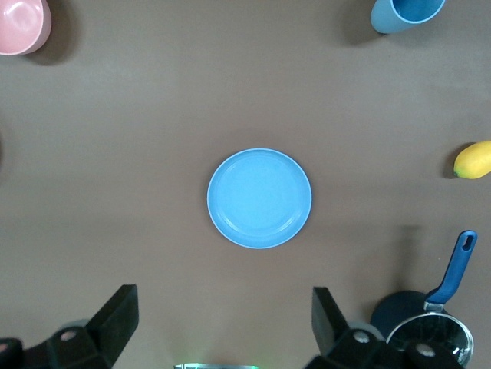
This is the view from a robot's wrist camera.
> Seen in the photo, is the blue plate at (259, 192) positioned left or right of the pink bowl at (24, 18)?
right
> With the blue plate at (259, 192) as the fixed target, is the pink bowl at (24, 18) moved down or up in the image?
down
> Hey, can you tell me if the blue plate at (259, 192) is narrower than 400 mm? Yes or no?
yes
